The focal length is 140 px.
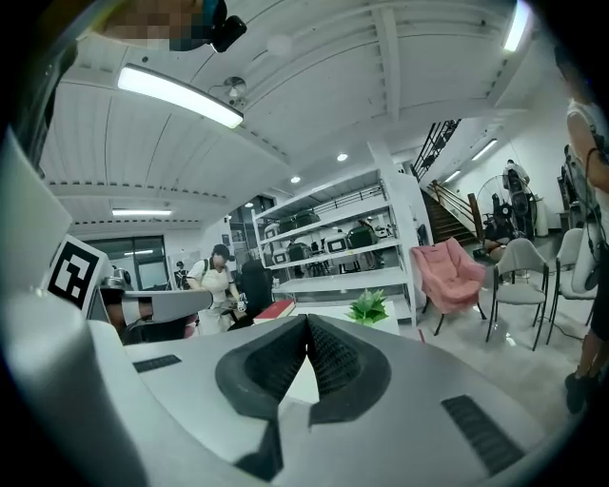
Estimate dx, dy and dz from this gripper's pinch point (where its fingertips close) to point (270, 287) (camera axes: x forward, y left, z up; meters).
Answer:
(1.652, 0.463, -0.494)

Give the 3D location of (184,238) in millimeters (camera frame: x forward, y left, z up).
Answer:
(3750, 3923, 208)

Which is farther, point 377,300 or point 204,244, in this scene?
point 204,244

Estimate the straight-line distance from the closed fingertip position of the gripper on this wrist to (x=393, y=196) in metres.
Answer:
1.68

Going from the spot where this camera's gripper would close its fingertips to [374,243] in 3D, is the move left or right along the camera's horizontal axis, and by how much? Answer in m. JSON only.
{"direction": "right", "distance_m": 0.798}

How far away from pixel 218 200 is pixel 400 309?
4.13m

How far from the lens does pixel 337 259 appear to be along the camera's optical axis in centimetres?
358.1

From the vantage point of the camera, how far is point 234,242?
549.5cm

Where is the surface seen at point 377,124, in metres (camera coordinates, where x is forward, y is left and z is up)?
(1.717, -1.078, 1.875)

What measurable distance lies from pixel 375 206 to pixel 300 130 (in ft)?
5.29

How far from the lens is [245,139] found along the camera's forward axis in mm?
1531

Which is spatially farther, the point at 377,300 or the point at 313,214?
the point at 313,214

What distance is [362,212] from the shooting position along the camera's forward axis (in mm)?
1529

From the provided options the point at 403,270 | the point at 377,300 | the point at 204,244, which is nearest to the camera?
the point at 377,300

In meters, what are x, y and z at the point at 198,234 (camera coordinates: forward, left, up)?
(4.186, 3.697, 0.351)

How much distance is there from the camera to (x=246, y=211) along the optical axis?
21.375ft

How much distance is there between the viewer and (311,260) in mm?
1861

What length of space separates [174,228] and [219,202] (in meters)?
2.01

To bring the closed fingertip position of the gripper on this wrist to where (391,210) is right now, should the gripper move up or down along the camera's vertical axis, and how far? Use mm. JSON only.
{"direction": "up", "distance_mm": 505}

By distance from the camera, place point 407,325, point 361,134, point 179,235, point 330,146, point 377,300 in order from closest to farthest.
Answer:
point 377,300, point 407,325, point 361,134, point 330,146, point 179,235

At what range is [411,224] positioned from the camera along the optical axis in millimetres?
1598

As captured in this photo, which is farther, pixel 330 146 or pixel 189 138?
pixel 330 146

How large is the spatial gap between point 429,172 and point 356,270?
16.153 feet

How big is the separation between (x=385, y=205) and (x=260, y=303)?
1.89m

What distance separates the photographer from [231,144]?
172.5cm

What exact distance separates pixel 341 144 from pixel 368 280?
211.9cm

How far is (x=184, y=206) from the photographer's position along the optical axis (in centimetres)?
291.5
